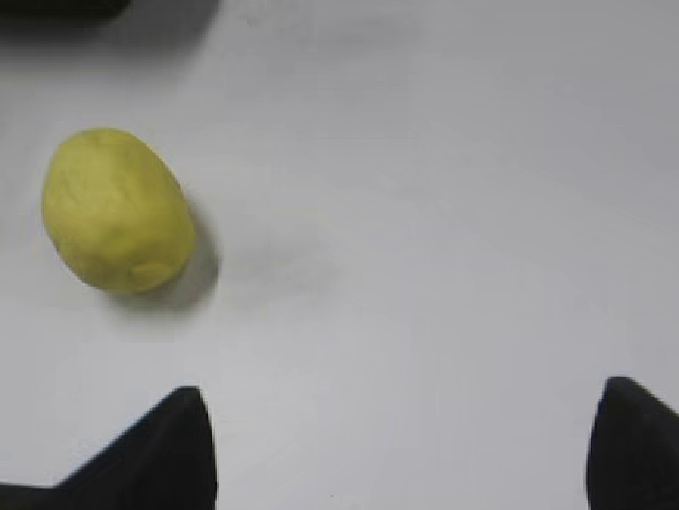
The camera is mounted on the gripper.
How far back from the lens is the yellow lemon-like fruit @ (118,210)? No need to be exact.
0.31 m.
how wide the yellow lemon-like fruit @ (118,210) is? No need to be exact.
0.06 m.
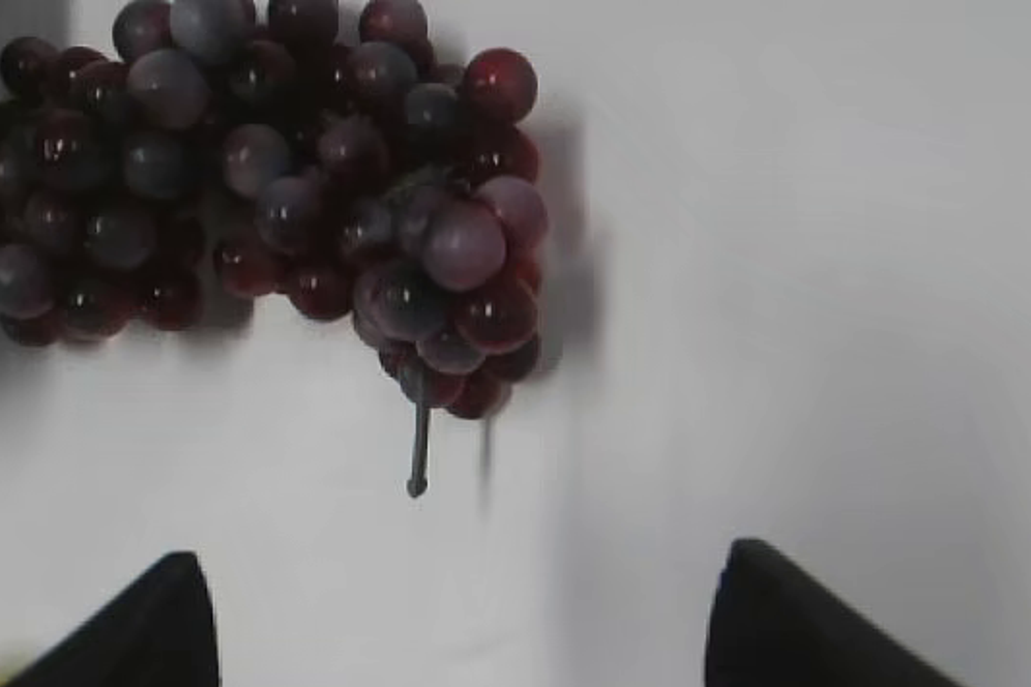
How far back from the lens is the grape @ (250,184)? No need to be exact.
0.23 m.
